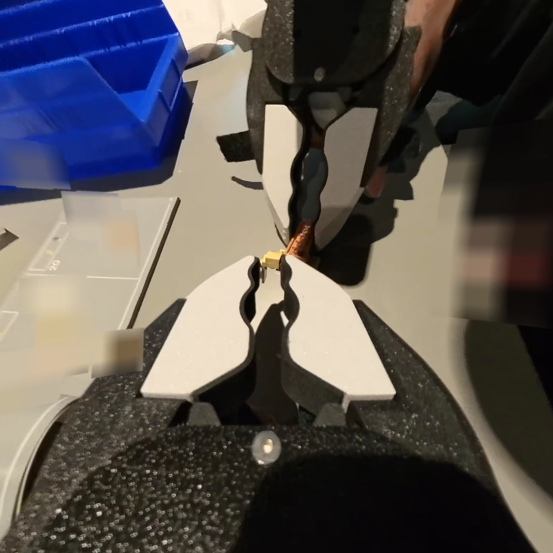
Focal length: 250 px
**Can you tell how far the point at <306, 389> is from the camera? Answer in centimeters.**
about 7 cm

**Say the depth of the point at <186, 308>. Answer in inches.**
about 3 in

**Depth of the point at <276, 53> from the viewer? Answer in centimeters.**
about 14 cm

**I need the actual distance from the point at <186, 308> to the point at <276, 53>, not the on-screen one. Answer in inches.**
about 6 in

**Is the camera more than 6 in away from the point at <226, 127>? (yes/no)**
yes

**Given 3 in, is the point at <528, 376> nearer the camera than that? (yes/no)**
no

